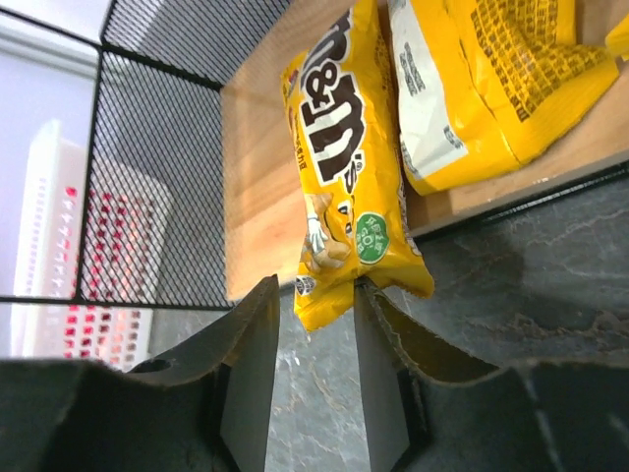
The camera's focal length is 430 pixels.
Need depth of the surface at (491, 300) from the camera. 0.139 metres
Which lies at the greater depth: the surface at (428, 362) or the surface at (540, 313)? The surface at (540, 313)
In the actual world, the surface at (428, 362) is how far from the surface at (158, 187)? 0.366 metres
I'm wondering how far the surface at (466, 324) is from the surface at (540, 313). 0.026 metres
